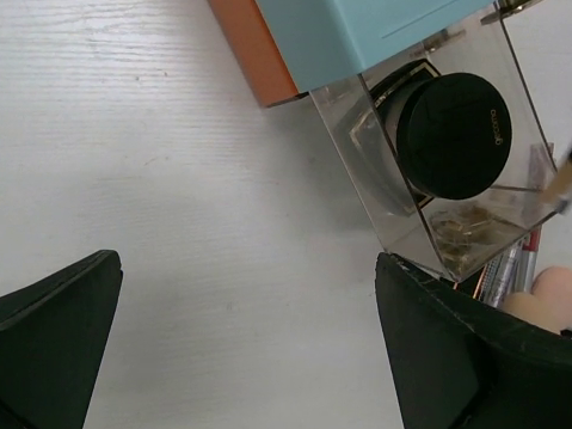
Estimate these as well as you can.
[request] Camera distance of the round black compact @ x=453, y=136?
[reply] 0.231 m
[request] How far from the camera would you say the spot at x=280, y=258 is?
[reply] 0.347 m
[request] The spot at x=61, y=252 closer than the spot at x=233, y=409?
[reply] Yes
[request] Could you estimate how far the spot at x=232, y=206 is from the camera?
[reply] 0.330 m
[request] Depth order question: does the spot at x=498, y=402 come after the spot at x=438, y=341 going away from the camera?
[reply] No
[request] What's the depth to the spot at x=480, y=282?
[reply] 0.393 m
[request] How far is the round black compact @ x=453, y=136 located from the spot at x=498, y=402?
[reply] 0.178 m
